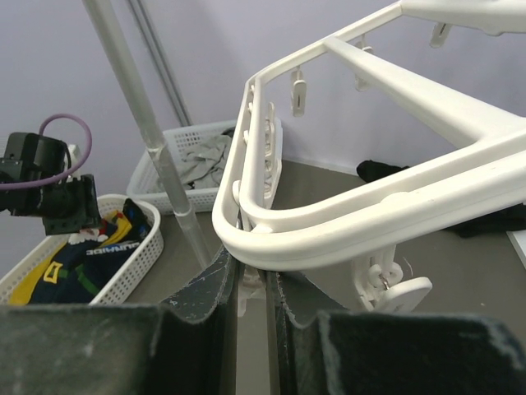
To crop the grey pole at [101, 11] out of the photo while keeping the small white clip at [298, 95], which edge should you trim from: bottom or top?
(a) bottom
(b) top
(b) top
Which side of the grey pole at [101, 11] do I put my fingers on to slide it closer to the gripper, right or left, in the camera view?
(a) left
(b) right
(a) left
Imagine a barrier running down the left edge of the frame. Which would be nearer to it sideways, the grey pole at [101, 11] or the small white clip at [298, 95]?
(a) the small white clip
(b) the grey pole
(b) the grey pole
